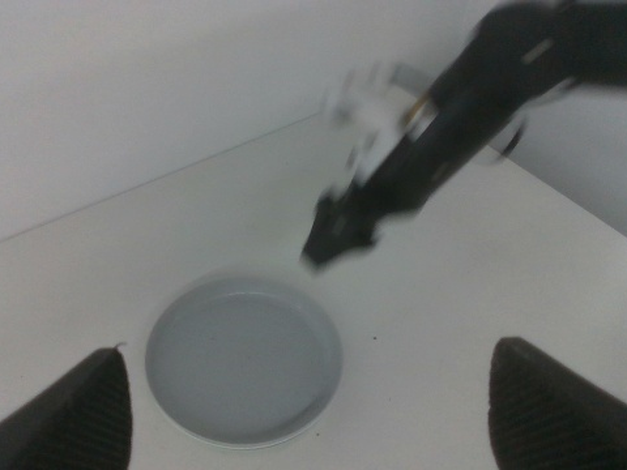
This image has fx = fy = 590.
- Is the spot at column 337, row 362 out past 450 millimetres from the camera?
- yep
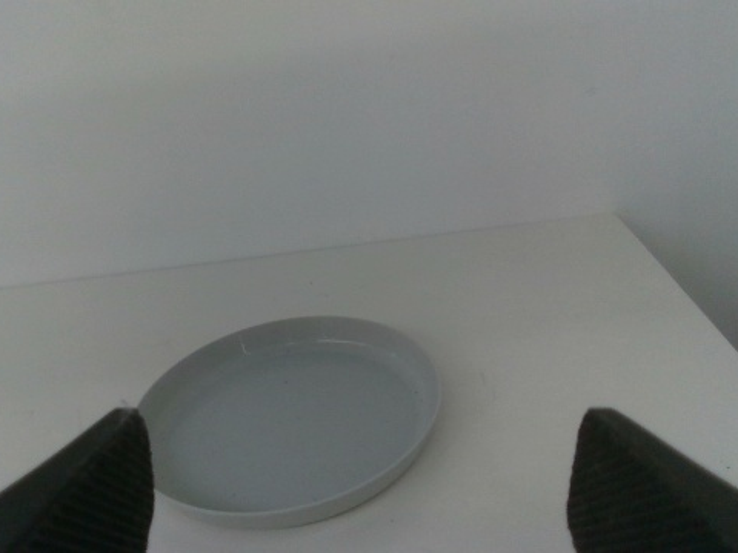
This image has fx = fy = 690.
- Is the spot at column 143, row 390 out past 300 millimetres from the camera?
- yep
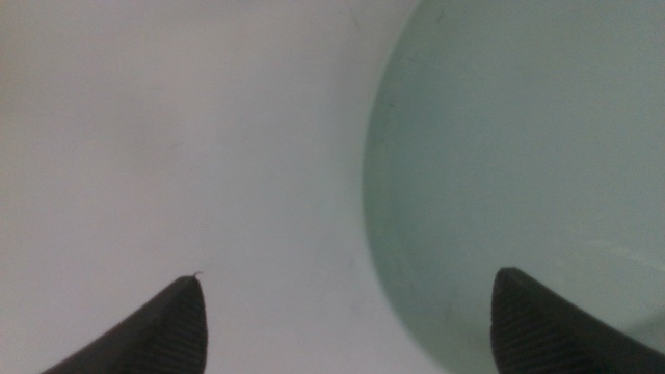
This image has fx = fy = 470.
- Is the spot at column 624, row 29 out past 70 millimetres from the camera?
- yep
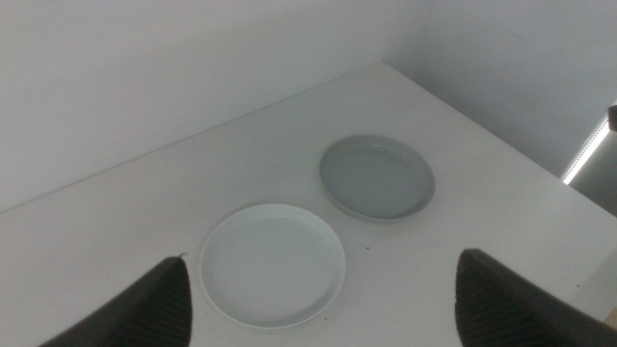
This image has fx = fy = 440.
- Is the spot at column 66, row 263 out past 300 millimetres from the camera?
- yep
